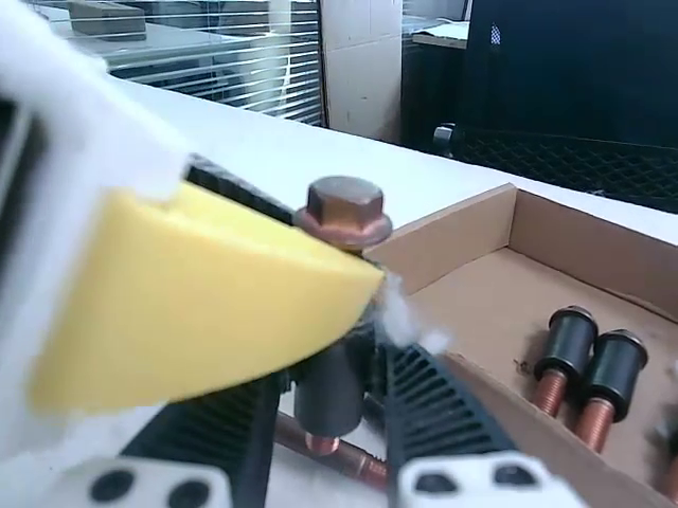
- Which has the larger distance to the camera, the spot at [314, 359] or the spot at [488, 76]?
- the spot at [488, 76]
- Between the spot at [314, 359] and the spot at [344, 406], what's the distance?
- approx. 17 mm
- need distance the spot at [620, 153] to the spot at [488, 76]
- approx. 210 mm
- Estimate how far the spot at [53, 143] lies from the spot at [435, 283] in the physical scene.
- approx. 241 mm
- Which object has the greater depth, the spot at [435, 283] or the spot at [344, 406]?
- the spot at [435, 283]
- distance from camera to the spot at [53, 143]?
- approx. 55 mm
